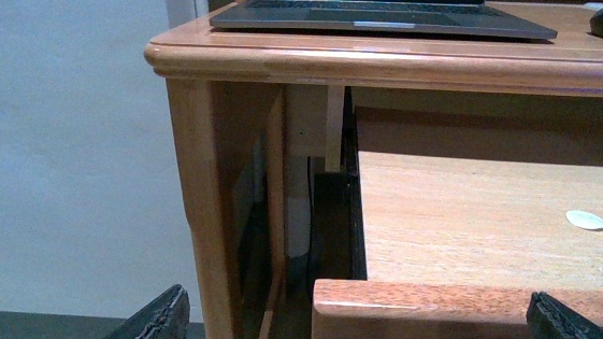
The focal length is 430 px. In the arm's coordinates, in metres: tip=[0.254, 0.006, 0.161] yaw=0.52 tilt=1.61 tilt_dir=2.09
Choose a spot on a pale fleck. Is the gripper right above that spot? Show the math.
Pale fleck: pixel (586, 221)
Where the gripper would land: below the image
Error right in the image ≈ 0.170 m
Error up in the image ≈ 0.166 m
Image right, in the arm's axes = (cos(yaw), sin(yaw)) = (cos(0.52), sin(0.52)) = (0.868, 0.497)
Image up, in the arm's axes = (-sin(yaw), cos(yaw)) = (-0.497, 0.868)
Move = error right × image right + error up × image up = 0.170 × (0.868, 0.497) + 0.166 × (-0.497, 0.868) = (0.065, 0.229) m
Target = tip + move = (0.254, 0.006) + (0.065, 0.229) = (0.319, 0.235) m
Distance to move = √(0.065² + 0.229²) = 0.238 m
Lined up (within 0.02 m)? 0.238 ≥ 0.02, so no
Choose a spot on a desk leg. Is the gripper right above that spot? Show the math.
Desk leg: pixel (207, 253)
Where the gripper would land: below the image
Error right in the image ≈ -0.113 m
Error up in the image ≈ 0.283 m
Image right, in the arm's axes = (cos(yaw), sin(yaw)) = (cos(0.52), sin(0.52)) = (0.868, 0.497)
Image up, in the arm's axes = (-sin(yaw), cos(yaw)) = (-0.497, 0.868)
Move = error right × image right + error up × image up = -0.113 × (0.868, 0.497) + 0.283 × (-0.497, 0.868) = (-0.239, 0.189) m
Target = tip + move = (0.254, 0.006) + (-0.239, 0.189) = (0.015, 0.195) m
Distance to move = √((-0.239)² + 0.189²) = 0.305 m
Lined up (within 0.02 m)? 0.305 ≥ 0.02, so no
